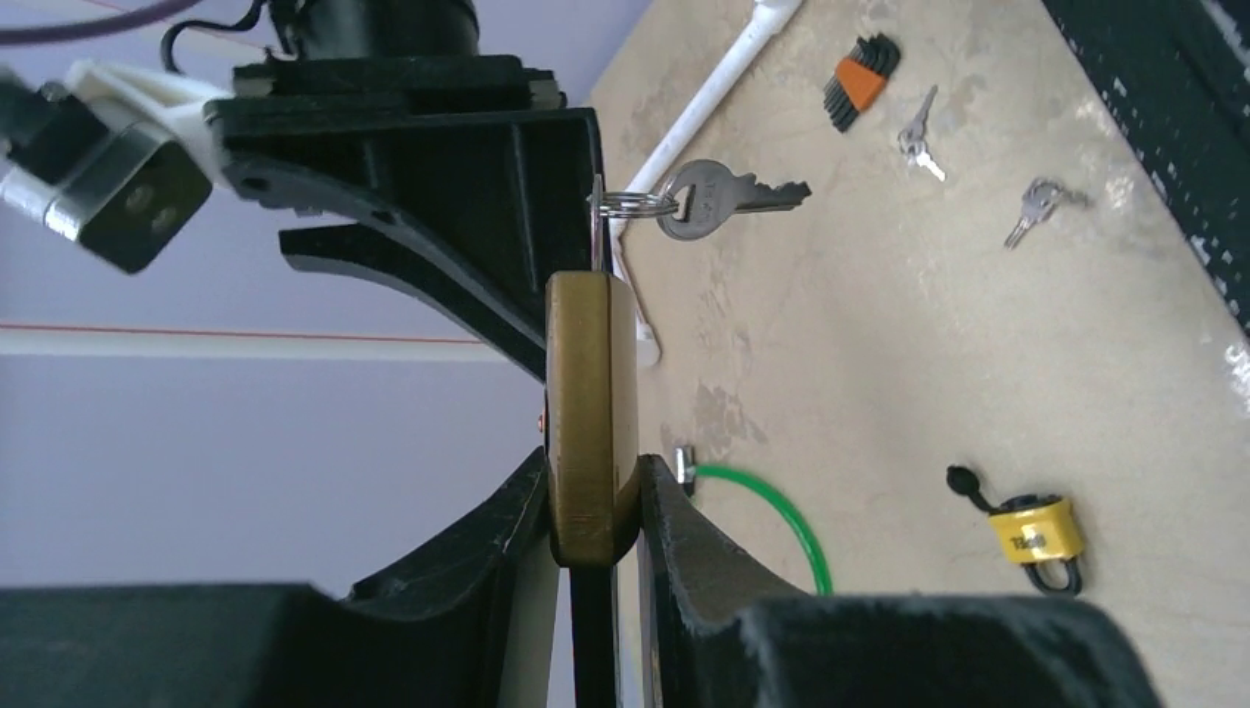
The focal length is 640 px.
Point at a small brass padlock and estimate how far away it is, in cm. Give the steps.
Pixel: (1031, 519)
Edges: (1000, 541), (1056, 496)
Size in the image = sqrt((1056 - 1000)^2 + (541 - 496)^2) = 72 px
Real size ≈ 4.7 cm
Depth = focal length * real size / size in the image = 640 * 4.7 / 72 = 41.8 cm
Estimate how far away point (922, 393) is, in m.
0.50
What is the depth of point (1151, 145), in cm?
38.2
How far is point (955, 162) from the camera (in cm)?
48.3
